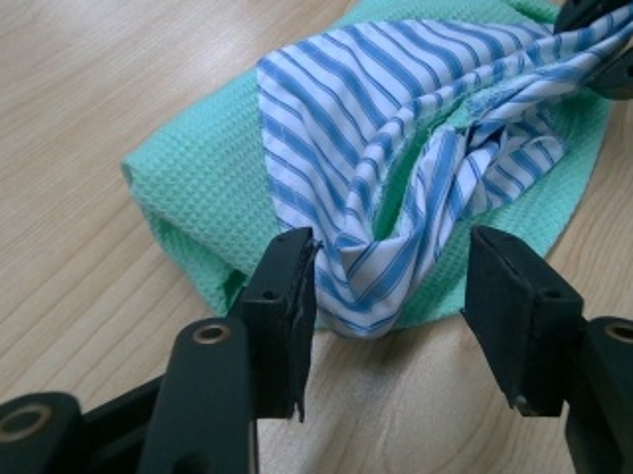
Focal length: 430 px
depth separation the spot at pixel (297, 427) to the spot at pixel (507, 157) - 2.3 cm
distance from the striped cloth at (404, 129) to the spot at pixel (297, 427) - 9.6 cm
the striped cloth at (404, 129) observed depth - 13.5 cm
